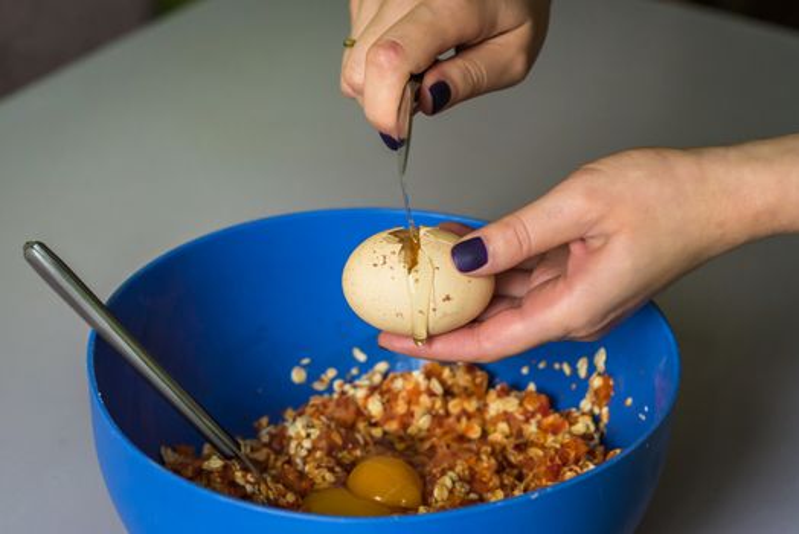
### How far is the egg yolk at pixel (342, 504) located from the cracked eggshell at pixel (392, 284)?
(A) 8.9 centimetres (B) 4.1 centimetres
A

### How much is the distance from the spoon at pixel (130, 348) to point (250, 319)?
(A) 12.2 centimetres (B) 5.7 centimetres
A

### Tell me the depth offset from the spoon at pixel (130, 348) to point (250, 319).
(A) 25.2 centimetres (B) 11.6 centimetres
B

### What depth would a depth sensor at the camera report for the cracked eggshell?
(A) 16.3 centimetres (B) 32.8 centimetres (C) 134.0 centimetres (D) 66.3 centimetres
D

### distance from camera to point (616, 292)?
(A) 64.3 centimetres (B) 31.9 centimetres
A

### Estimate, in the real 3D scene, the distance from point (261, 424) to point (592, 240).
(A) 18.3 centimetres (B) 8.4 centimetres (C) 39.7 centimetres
A

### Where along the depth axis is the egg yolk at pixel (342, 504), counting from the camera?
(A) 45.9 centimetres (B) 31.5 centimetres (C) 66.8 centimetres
C

